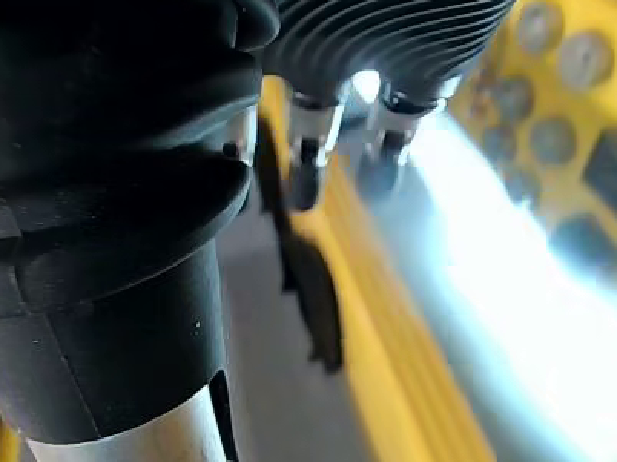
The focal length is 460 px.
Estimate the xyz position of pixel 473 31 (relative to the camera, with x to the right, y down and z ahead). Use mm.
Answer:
(34, -42, 107)

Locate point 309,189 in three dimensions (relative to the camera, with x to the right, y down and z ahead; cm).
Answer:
(0.0, -1.6, 18.5)

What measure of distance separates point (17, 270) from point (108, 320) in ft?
0.052

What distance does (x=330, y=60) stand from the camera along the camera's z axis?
0.116 meters

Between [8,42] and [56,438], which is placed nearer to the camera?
[8,42]

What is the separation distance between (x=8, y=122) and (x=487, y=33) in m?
0.098

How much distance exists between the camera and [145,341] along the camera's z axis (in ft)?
0.229

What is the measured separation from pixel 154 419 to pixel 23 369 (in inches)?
1.00

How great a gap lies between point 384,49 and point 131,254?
8.3cm

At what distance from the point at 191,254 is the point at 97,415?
0.032m

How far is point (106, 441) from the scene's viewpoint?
0.074 meters

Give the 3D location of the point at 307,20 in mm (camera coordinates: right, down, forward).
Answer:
(-1, -44, 101)

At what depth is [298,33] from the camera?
10.4 cm

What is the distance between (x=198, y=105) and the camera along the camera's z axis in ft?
0.196

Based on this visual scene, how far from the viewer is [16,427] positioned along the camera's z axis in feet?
0.225

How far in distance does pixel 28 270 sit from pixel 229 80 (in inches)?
1.42

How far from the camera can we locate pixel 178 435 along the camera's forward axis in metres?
0.083

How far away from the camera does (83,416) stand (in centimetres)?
6.9

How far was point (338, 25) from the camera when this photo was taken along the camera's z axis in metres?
0.104
